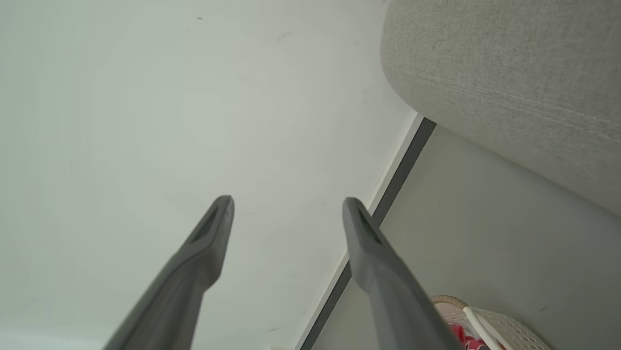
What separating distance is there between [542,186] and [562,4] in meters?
0.417

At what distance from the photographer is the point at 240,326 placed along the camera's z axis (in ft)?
3.117

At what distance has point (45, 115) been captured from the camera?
0.537m

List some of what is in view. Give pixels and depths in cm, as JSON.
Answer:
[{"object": "seat", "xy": [524, 58], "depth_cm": 18.6}]

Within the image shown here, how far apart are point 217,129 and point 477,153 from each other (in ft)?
1.885

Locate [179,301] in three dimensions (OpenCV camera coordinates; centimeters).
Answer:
(-3.3, 3.2, 6.5)

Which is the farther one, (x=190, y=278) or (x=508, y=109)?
(x=508, y=109)

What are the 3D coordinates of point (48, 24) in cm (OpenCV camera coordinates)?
(-49.4, -28.7, 47.4)

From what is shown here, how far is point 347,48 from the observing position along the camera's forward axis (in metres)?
0.615

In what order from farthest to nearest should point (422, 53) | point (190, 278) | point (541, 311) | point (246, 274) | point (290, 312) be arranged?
point (290, 312)
point (246, 274)
point (541, 311)
point (422, 53)
point (190, 278)

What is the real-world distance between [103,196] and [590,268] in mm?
950

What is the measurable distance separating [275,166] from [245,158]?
0.077 metres

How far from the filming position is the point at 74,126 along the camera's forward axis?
1.838 ft

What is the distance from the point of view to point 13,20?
0.457 meters

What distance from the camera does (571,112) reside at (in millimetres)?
165

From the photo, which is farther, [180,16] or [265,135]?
[265,135]

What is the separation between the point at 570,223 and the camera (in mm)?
424

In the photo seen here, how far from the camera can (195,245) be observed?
80mm
